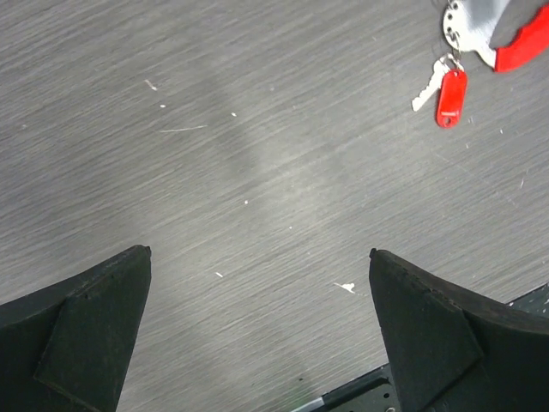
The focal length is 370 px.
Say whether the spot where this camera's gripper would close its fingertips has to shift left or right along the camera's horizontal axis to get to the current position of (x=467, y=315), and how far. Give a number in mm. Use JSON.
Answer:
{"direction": "right", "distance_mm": 47}

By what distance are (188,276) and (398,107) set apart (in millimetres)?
233

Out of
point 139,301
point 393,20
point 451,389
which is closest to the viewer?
point 451,389

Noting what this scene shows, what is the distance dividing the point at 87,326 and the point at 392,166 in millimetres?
288

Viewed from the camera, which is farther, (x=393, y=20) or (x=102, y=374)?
(x=393, y=20)

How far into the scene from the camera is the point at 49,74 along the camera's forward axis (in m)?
0.270

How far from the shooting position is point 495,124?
33.5cm

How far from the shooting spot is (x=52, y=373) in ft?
0.258

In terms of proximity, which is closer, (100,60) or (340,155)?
(100,60)

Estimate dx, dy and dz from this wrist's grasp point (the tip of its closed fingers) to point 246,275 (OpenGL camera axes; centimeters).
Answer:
(-1.9, -4.4, -18.4)

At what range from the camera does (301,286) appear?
344mm

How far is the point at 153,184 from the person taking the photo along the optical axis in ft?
0.987

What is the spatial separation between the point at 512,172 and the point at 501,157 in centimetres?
2.0

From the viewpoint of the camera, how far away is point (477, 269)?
368mm

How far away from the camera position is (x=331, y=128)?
0.313 m

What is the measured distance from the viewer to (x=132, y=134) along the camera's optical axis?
0.289 m

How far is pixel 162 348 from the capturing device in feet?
1.106

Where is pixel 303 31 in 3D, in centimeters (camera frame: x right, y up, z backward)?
(2.2, 13.7, -29.1)

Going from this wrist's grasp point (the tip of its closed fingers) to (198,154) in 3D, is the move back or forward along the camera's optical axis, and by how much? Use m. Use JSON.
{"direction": "forward", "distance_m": 0.152}

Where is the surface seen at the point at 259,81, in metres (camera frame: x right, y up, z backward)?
(-0.012, 0.099, -0.295)

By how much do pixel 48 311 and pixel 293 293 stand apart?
0.278 m

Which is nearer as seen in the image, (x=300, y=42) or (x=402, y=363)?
(x=402, y=363)

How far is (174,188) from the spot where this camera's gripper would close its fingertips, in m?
0.176

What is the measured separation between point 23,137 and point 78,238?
8.8cm

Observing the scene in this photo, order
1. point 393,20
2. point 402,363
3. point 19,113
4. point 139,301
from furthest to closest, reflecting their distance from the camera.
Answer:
1. point 393,20
2. point 19,113
3. point 139,301
4. point 402,363

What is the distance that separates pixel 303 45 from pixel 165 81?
11.1 cm

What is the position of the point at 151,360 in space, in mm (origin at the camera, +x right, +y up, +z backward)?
(-114, -143, -338)
